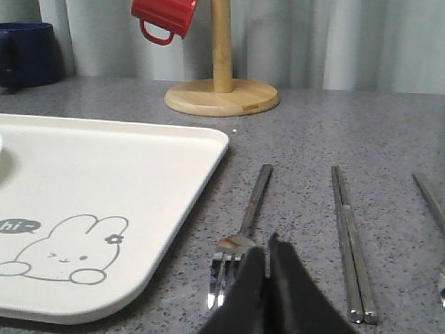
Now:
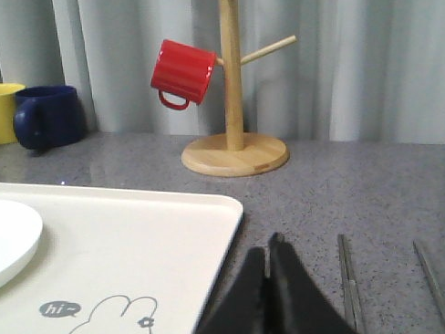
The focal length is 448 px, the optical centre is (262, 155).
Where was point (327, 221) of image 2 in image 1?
[320, 155]
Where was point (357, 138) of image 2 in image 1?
[352, 87]
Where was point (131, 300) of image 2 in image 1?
[99, 219]
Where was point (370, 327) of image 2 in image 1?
[367, 248]
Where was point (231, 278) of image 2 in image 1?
[213, 204]
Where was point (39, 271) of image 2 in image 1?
out of view
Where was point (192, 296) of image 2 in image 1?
[168, 216]
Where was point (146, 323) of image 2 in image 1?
[114, 240]
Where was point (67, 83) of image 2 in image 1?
[43, 21]
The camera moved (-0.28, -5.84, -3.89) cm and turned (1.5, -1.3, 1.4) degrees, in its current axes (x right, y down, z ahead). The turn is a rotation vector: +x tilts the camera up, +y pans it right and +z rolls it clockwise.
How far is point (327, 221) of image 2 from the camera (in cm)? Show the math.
In image 1: (320, 155)
Lens distortion: small
Without the rotation = (320, 155) rotated by (-1.5, 1.3, -1.4) degrees = (331, 165)
Disparity in y = 165 - 221 = -56 px
Pixels from centre = 165 - 155 = 10 px
Depth = (focal length * move down - pixels from centre * move ahead) / disparity = (448 * (-5.84) - 10 * (-3.89)) / (-56) = (-2616.32 - (-38.9)) / (-56) = -2577.42 / (-56) = 46.0 cm
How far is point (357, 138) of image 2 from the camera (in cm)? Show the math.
In image 1: (352, 87)
Lens distortion: small
Without the rotation = (352, 87) rotated by (-1.5, 1.3, -1.4) degrees = (361, 96)
Disparity in y = 96 - 138 = -42 px
Pixels from centre = 96 - 155 = -59 px
Depth = (focal length * move down - pixels from centre * move ahead) / disparity = (448 * (-5.84) - (-59) * (-3.89)) / (-42) = (-2616.32 - 229.51) / (-42) = -2845.83 / (-42) = 67.8 cm
